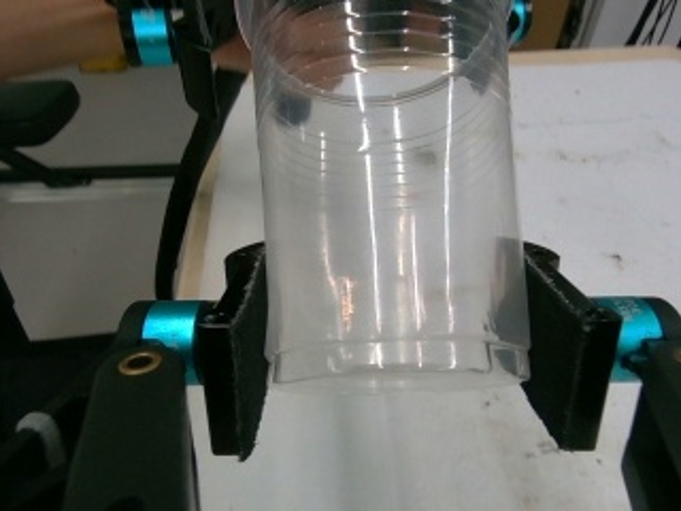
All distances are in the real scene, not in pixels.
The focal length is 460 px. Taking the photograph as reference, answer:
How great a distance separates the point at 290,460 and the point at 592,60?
1.942ft

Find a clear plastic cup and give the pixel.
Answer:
(388,213)

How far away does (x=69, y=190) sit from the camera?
148.7 cm

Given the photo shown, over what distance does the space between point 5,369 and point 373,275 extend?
43.1 cm

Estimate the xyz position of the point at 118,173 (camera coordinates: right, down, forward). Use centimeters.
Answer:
(-73.2, -27.0, 151.1)

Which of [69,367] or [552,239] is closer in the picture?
[552,239]

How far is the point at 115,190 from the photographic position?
1483 mm

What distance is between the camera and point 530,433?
8.18 inches

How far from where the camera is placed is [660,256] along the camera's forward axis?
290 mm

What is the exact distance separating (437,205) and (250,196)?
0.930ft

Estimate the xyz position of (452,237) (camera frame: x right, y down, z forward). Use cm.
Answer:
(1.9, -0.3, 7.9)

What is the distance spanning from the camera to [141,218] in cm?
138.2

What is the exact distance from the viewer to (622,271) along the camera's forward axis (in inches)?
11.06

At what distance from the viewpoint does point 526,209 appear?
12.84 inches

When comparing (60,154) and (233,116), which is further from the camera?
(60,154)

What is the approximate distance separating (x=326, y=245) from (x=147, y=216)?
1.433 metres

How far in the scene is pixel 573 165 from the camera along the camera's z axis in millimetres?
367

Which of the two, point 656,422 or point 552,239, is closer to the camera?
point 656,422
